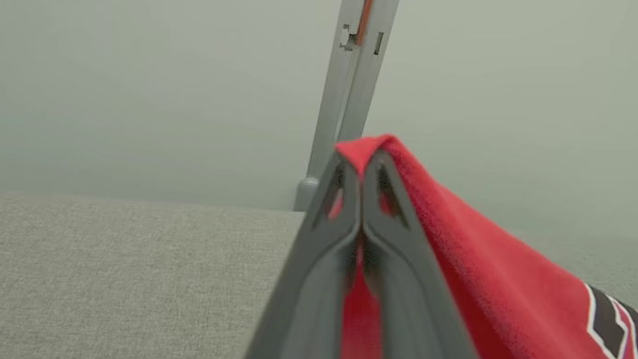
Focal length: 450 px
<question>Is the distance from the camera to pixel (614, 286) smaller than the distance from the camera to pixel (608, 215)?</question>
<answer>Yes</answer>
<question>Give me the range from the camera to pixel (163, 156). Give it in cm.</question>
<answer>70.8 centimetres</answer>
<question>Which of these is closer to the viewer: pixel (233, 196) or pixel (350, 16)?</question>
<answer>Pixel (350, 16)</answer>
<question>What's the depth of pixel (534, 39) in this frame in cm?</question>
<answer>66.9 centimetres</answer>
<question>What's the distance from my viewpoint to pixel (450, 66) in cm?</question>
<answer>67.8 centimetres</answer>
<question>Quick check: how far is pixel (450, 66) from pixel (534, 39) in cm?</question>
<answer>14.0 centimetres</answer>
